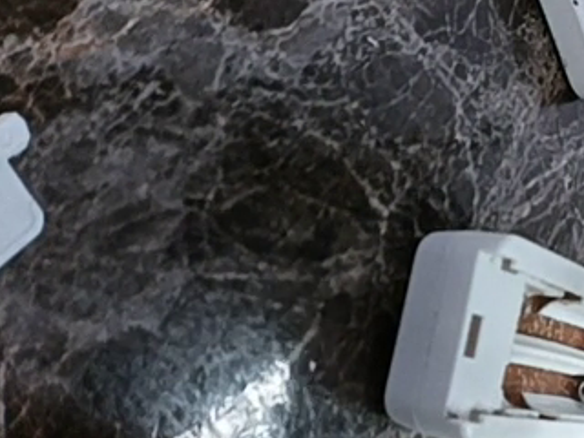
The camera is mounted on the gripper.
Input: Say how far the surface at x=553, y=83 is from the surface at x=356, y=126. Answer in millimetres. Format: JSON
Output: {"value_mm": 63}
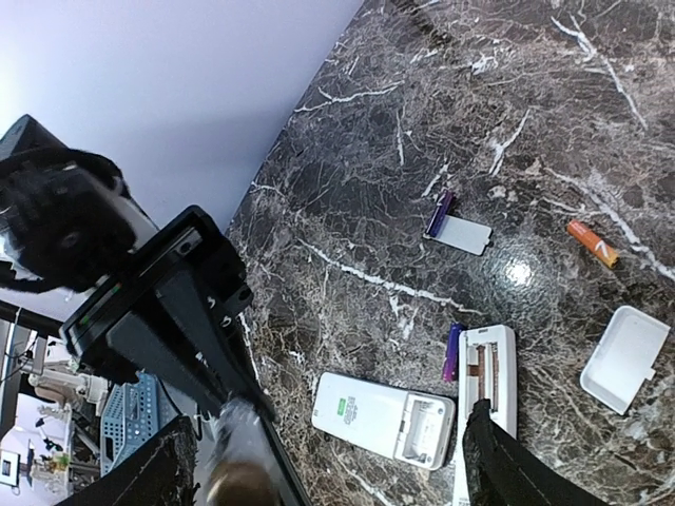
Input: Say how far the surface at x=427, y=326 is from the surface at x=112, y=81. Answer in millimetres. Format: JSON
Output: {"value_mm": 645}
